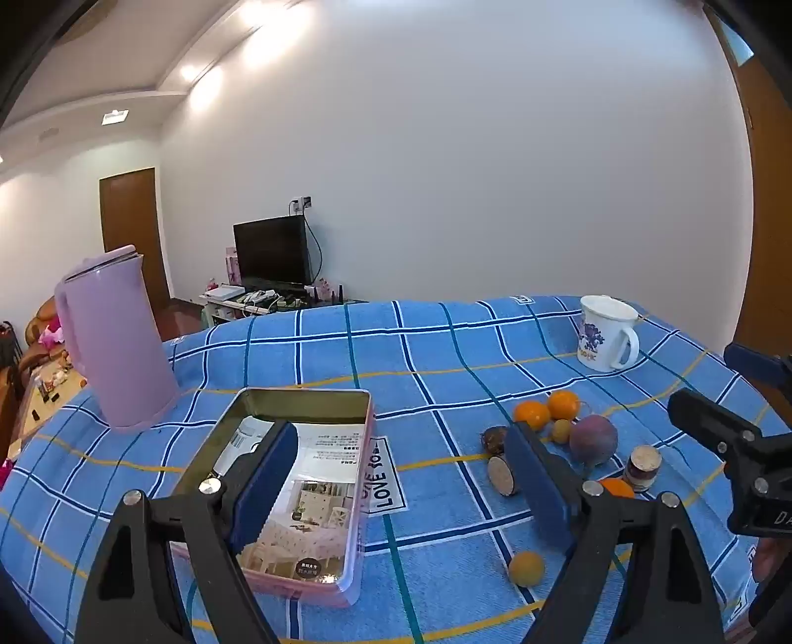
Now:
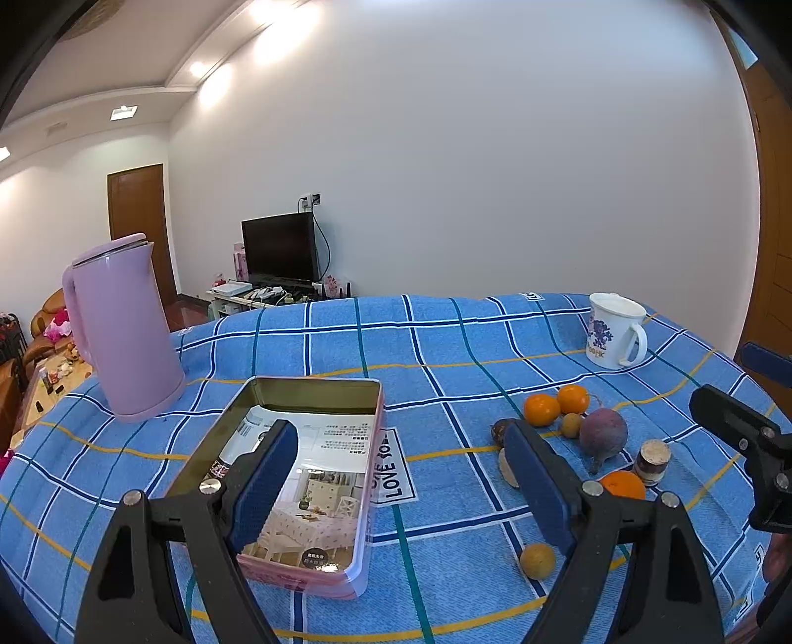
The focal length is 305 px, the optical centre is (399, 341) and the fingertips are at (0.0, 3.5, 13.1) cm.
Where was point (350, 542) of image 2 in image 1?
[342, 552]
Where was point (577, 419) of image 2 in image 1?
[568, 426]
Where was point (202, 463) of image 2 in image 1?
[197, 475]
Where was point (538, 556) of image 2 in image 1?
[527, 563]
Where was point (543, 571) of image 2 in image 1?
[532, 579]
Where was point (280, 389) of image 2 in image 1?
[271, 400]
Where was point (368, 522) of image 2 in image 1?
[358, 533]
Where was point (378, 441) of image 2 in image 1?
[369, 450]
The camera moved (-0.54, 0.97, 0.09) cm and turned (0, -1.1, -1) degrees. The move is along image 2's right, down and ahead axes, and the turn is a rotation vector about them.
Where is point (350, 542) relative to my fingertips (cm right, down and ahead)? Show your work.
Same point in image 1: (342, 552)
Lens distortion: too large to triangulate
Estimated depth ~ 18.2 cm
Right of the camera ~ -3.5 cm
Down from the camera ~ 14.4 cm
Offset = (right, down, depth) - fingertips = (-3.5, 14.4, 18.2) - (0.0, 3.5, 13.1) = (-3.5, 10.9, 5.1) cm
Between the fingers? no
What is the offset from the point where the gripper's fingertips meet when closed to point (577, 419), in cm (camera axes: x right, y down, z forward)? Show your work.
Same point in image 1: (568, 426)
Lens distortion: large, but it mostly cancels out here
Corrected for the turn = (568, 426) rotated by (0, 1.1, 1) degrees = (574, 430)
Disparity in y = 430 - 419 = 11 px
Pixels from centre = 430 - 341 = 89 px
Depth = (focal length * move down - pixels from centre * move ahead) / disparity = (305 * 0.97 - 89 * 0.09) / 11 = (295.85 - 8.01) / 11 = 287.84 / 11 = 26.2 cm
Right of the camera ~ 18.0 cm
Down from the camera ~ 7.9 cm
Offset = (right, down, depth) - fingertips = (18.0, 7.9, 26.2) - (0.0, 3.5, 13.1) = (18.0, 4.4, 13.1) cm
Between the fingers? no
